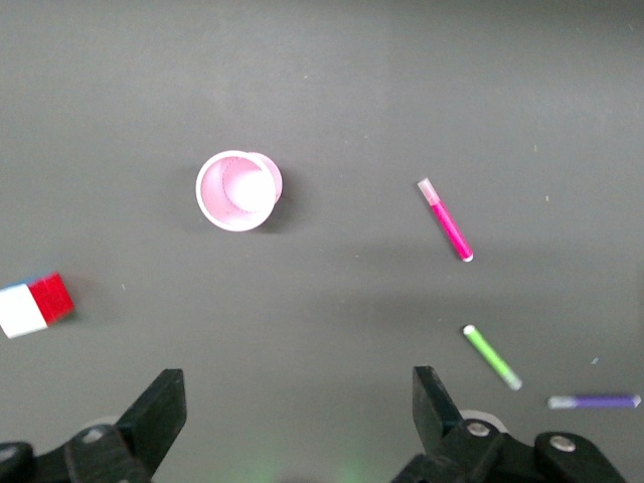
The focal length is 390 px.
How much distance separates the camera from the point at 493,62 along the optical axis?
49.1 centimetres

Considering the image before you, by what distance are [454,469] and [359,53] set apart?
50.0cm

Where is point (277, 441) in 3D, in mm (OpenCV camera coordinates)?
(-79, 321, 638)

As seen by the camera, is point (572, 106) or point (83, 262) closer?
point (572, 106)

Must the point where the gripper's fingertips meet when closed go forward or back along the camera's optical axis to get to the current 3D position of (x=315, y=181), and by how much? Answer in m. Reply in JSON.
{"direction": "forward", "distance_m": 0.367}

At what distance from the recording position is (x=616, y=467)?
641 mm

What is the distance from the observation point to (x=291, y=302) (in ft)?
1.89

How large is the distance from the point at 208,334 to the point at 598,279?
0.58 metres

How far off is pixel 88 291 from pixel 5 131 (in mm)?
240

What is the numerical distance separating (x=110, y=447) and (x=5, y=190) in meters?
0.60

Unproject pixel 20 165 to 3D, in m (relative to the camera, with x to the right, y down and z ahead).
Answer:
(-0.417, -0.110, 0.529)

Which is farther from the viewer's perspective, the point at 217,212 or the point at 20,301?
the point at 20,301

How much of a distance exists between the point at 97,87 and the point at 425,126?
0.43 metres

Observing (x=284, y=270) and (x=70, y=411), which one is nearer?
(x=284, y=270)

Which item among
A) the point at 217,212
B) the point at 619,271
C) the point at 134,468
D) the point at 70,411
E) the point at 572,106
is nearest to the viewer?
the point at 134,468

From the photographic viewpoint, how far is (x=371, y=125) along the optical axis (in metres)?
0.51

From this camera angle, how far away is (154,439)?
0.410ft

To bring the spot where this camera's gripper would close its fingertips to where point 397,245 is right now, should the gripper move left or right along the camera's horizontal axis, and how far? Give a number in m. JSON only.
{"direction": "right", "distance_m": 0.113}

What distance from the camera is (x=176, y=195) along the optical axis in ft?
1.77

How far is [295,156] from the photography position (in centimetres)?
52.3

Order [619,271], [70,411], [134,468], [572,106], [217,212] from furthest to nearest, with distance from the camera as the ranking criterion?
1. [70,411]
2. [619,271]
3. [572,106]
4. [217,212]
5. [134,468]

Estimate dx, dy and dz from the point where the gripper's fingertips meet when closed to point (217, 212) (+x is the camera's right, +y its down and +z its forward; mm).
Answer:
(-118, -102, 303)

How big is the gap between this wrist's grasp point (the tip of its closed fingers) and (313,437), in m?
0.53

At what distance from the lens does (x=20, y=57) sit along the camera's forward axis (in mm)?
496

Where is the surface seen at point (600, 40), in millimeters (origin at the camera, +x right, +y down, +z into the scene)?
(343, -256, 482)

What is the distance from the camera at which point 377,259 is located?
0.56 m

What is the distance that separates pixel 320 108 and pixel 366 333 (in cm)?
32.8
